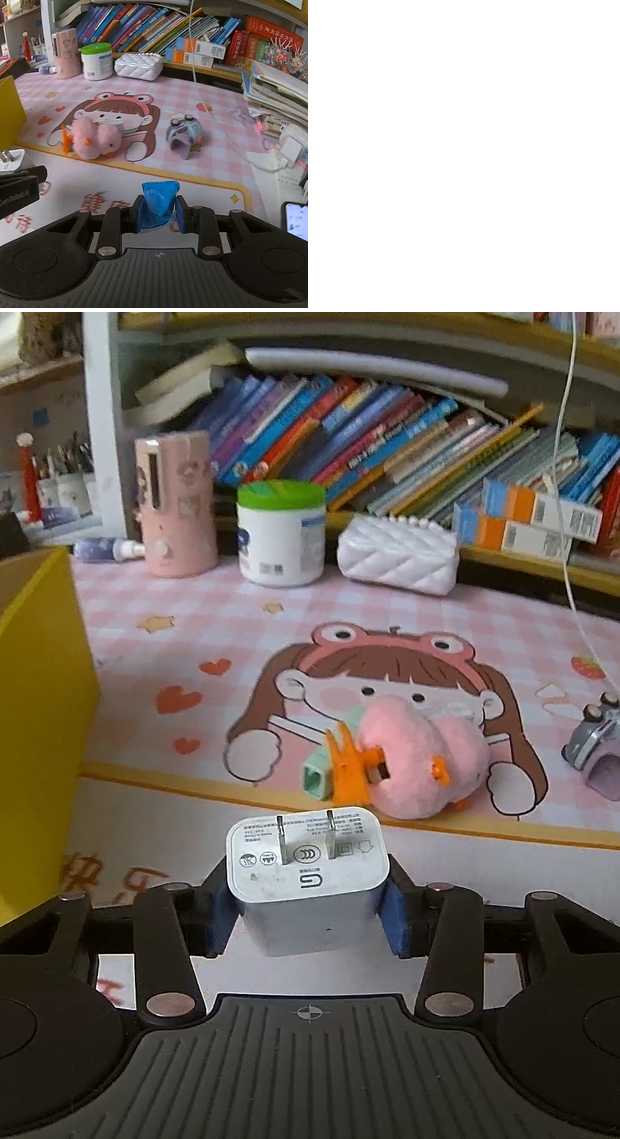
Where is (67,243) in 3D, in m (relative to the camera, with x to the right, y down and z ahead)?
(-0.033, 0.034, 0.055)

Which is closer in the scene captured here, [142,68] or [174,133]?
[174,133]

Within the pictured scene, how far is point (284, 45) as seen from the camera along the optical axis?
1.188ft

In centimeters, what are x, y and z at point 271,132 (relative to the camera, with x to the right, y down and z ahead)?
(26.2, -4.9, 33.0)

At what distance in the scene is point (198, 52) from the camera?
45.5cm

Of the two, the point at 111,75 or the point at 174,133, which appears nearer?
the point at 174,133

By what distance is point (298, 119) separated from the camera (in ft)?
0.899

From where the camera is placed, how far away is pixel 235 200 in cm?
22.9

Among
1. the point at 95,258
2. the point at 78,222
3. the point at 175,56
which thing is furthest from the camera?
the point at 175,56

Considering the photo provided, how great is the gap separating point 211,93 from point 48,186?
44.0 cm

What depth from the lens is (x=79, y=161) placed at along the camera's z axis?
10.50 inches

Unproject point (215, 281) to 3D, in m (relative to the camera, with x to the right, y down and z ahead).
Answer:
(0.018, 0.037, 0.039)

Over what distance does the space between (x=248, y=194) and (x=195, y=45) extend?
17.05 inches

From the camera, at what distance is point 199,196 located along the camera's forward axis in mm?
233

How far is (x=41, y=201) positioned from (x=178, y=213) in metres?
0.206

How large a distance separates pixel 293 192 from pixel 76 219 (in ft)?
1.034

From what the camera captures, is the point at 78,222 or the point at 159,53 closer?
the point at 78,222

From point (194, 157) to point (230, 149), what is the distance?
7.5 cm

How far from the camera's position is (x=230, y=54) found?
0.465 m

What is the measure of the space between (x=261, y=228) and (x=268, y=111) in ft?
1.114

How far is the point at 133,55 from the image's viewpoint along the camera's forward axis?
461 millimetres

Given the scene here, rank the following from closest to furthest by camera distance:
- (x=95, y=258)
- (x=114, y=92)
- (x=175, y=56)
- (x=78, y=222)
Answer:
1. (x=95, y=258)
2. (x=78, y=222)
3. (x=114, y=92)
4. (x=175, y=56)

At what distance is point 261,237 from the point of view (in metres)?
0.057
